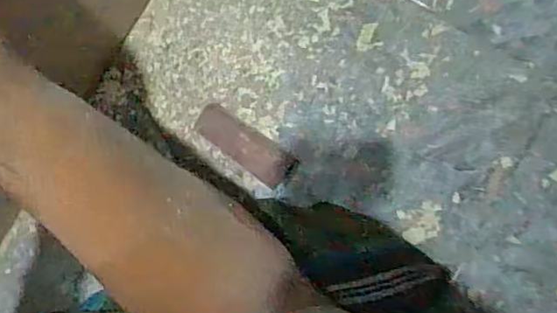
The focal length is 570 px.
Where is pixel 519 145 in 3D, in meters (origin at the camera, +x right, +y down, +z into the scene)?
(0.231, -0.011, 0.560)

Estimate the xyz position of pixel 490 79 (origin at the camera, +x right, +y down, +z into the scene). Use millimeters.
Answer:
(207, -76, 570)

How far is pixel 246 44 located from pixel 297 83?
66 millimetres

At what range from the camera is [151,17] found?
0.586 metres

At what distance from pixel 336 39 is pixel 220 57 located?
0.394ft

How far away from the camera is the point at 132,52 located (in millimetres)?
583

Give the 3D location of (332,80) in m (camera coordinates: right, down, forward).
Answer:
(0.054, -0.077, 0.578)

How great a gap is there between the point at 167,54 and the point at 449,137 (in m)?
0.297

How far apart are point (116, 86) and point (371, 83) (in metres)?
0.263

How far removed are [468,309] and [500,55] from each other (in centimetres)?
25.0

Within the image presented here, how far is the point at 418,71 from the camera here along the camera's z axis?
57.4cm

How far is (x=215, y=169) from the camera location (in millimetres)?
572

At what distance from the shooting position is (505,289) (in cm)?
56.1

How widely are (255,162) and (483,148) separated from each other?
0.223 meters

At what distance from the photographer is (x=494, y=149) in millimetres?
565

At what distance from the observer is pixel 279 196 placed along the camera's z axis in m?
0.559

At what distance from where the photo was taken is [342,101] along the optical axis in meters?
0.576

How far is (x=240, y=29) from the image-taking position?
1.910 ft
